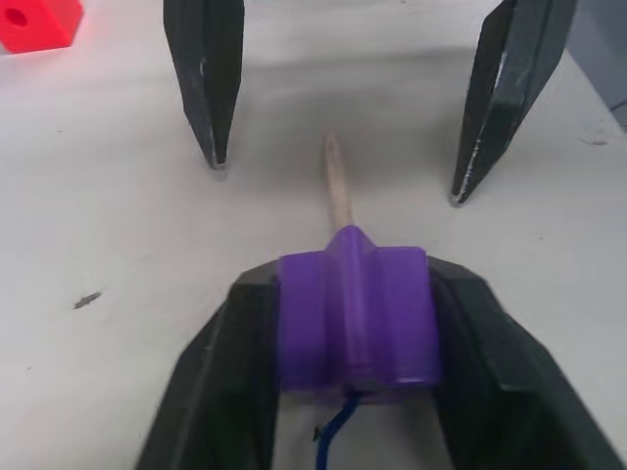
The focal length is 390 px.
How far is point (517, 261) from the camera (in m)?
0.097
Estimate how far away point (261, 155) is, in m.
0.123
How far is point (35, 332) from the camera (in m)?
0.098
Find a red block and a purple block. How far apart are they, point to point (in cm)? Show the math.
Red block: at (33, 24), depth ≈ 16.3 cm
Purple block: at (358, 325), depth ≈ 6.7 cm
Gap across the image ≈ 16.6 cm
Depth gap = 16.3 − 6.7 = 9.6 cm
Total distance = √(gap across the image² + depth gap²) = √(16.6² + 9.6²) = 19.2 cm
